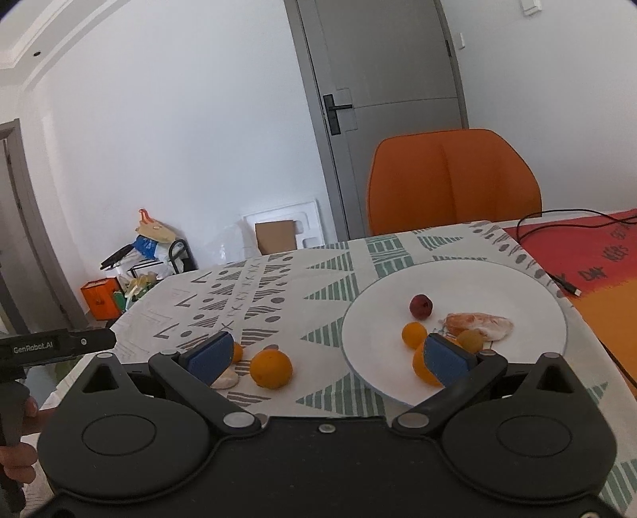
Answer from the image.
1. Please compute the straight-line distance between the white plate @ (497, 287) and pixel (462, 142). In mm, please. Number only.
573
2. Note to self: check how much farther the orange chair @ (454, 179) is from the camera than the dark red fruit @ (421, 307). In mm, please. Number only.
424
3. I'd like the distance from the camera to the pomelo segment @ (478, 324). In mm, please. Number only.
238
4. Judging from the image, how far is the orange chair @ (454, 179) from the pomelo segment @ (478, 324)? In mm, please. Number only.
580
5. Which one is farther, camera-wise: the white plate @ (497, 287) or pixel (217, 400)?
white plate @ (497, 287)
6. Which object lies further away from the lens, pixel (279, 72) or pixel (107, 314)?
pixel (107, 314)
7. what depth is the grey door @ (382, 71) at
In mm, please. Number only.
1348
